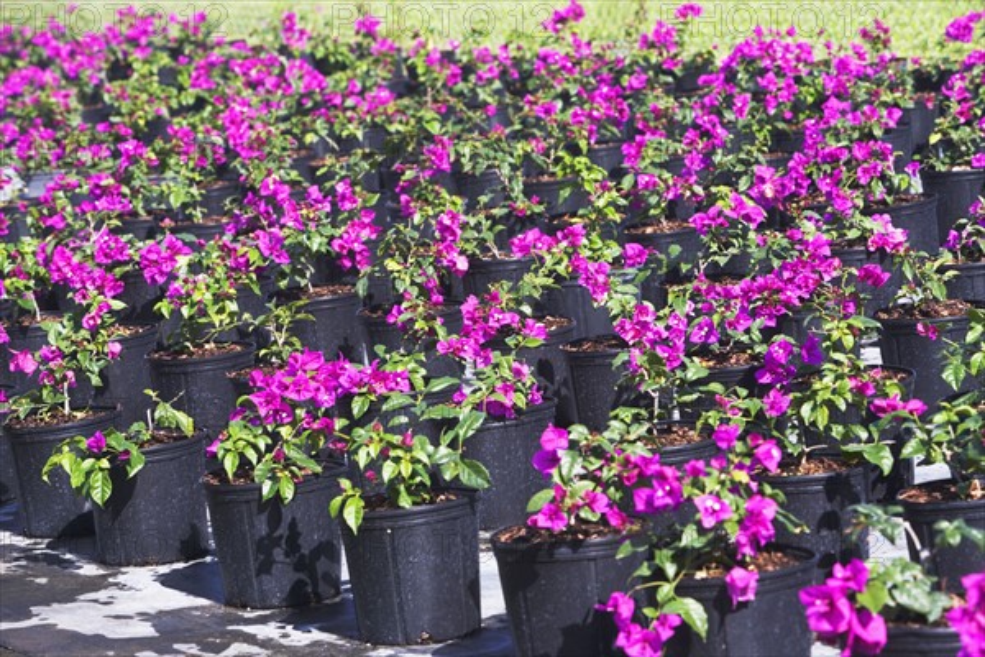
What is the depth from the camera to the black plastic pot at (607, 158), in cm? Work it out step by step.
Edges: (587, 155), (623, 155)
Real span across the line of sight ≈ 20.6 cm
Apparent span = 623 - 587 = 36 px
Focal length ≈ 1860 px
Depth = focal length · real span / apparent span = 1860 · 20.6 / 36 = 1064.3 cm
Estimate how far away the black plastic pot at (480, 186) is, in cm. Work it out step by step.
Edges: (457, 189), (503, 189)
Real span across the line of sight ≈ 25.6 cm
Apparent span = 503 - 457 = 46 px
Depth = focal length · real span / apparent span = 1860 · 25.6 / 46 = 1035.1 cm
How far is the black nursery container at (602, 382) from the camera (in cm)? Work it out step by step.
Edges: (588, 338), (602, 430)
Real span across the line of sight ≈ 33.4 cm
Apparent span = √((602 - 588)² + (430 - 338)²) = 93 px
Depth = focal length · real span / apparent span = 1860 · 33.4 / 93 = 668.0 cm
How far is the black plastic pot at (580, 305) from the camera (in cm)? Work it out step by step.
Edges: (559, 285), (609, 334)
Real span across the line of sight ≈ 29.2 cm
Apparent span = √((609 - 559)² + (334 - 285)²) = 70 px
Depth = focal length · real span / apparent span = 1860 · 29.2 / 70 = 775.9 cm
